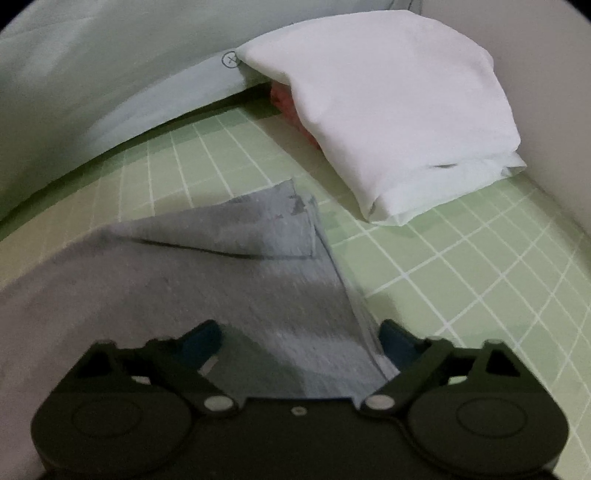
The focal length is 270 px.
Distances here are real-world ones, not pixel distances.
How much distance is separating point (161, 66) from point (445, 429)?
0.396 metres

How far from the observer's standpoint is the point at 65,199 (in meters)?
0.255

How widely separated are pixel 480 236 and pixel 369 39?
23.0cm

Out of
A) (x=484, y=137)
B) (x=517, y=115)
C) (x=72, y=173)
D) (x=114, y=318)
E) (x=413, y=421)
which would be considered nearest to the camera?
(x=413, y=421)

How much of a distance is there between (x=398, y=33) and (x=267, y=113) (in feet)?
0.688

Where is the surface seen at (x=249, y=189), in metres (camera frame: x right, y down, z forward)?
(-0.045, -0.060, 0.232)

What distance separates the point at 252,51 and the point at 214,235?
236mm

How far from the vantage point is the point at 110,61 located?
0.642ft

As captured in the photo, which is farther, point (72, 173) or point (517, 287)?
point (72, 173)

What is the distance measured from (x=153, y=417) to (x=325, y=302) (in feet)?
0.374

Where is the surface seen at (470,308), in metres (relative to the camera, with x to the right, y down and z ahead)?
(0.107, 0.031, 0.149)

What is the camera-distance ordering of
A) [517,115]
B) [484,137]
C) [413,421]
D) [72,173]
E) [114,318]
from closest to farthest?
1. [413,421]
2. [114,318]
3. [484,137]
4. [517,115]
5. [72,173]

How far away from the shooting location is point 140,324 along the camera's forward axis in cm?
14.1

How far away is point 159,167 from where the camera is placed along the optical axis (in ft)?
0.898

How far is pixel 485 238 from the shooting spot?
18.7 centimetres

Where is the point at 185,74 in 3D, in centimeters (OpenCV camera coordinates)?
(-14.9, -23.7, 27.7)

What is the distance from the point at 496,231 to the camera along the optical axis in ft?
0.631

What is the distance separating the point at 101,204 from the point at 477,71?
1.384 ft

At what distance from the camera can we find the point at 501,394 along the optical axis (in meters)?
0.049

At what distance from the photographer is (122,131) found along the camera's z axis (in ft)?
0.938

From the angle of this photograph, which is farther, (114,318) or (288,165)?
(288,165)

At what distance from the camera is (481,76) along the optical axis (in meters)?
0.191
